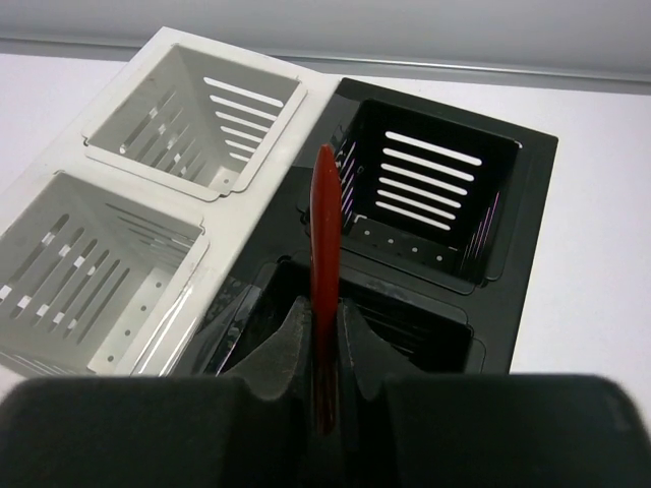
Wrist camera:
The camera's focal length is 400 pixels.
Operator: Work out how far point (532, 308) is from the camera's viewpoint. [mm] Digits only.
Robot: 280
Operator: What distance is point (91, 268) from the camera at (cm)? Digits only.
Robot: 20.7
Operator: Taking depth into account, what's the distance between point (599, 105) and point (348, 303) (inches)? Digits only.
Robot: 14.7
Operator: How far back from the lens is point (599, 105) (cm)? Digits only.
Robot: 37.1
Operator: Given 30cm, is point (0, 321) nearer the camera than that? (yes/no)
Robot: yes
